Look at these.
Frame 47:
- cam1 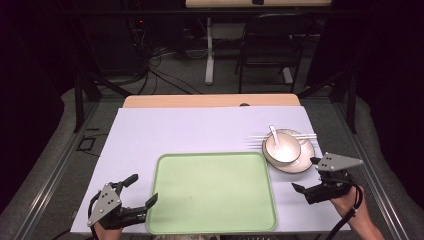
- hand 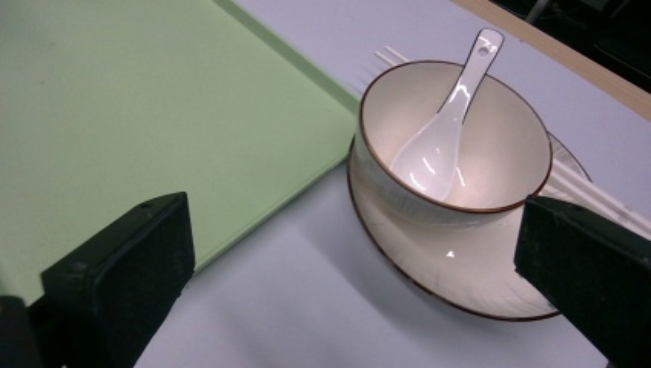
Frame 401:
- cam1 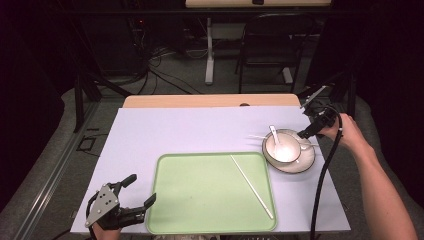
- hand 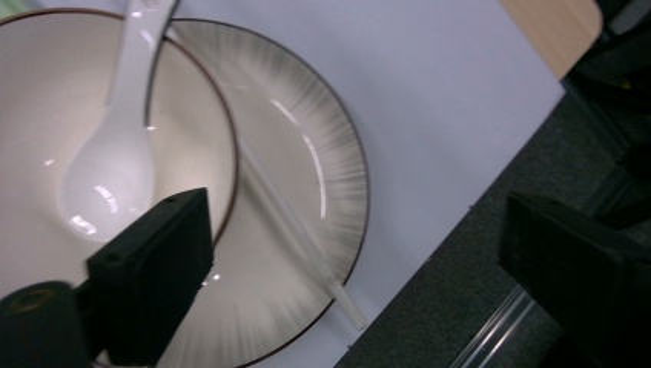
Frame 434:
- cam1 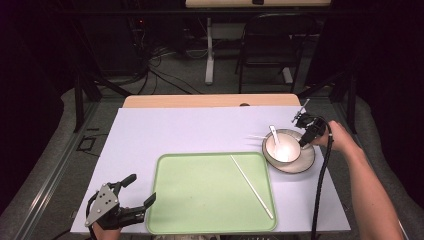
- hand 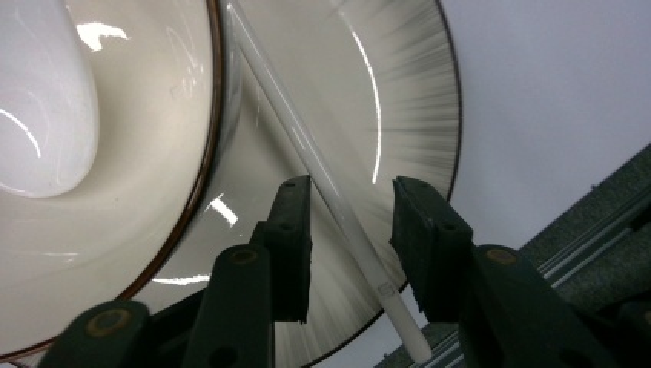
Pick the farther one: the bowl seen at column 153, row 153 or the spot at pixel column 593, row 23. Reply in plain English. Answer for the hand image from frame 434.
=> I think the spot at pixel column 593, row 23.
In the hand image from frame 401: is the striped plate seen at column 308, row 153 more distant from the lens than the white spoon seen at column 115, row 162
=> yep
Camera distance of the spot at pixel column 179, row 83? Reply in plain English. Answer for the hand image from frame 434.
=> Somewhere near 10.7cm.
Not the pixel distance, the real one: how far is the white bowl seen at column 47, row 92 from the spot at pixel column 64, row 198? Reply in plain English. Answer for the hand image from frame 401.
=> They're about 5.0cm apart.
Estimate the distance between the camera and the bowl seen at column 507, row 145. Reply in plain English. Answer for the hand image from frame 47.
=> Its depth is about 22.1cm.
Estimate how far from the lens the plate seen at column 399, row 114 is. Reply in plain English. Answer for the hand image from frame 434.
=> Close to 11.8cm.
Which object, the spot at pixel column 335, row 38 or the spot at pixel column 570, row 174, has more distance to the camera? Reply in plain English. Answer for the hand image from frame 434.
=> It's the spot at pixel column 570, row 174.
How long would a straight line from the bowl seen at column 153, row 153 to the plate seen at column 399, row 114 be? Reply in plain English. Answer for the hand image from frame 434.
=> Looks like 8.4cm.
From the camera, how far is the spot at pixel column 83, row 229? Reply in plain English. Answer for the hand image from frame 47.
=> 20.6cm or so.
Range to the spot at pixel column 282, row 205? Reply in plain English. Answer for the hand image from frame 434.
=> 8.1cm from the camera.
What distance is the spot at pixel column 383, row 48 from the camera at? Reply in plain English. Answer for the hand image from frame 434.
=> The depth is 11.4cm.
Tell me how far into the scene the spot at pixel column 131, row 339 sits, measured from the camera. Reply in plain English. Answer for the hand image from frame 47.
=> Roughly 6.1cm.
